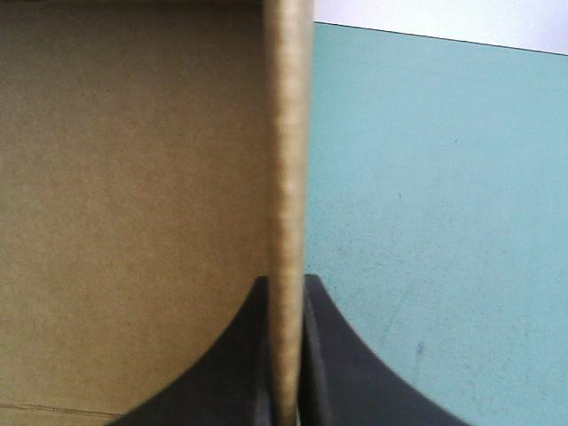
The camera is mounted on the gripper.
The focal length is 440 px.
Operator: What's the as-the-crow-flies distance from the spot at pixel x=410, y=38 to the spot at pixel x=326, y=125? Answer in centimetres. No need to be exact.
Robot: roughly 16 cm
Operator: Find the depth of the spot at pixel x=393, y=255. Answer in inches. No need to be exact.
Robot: Roughly 16 in.
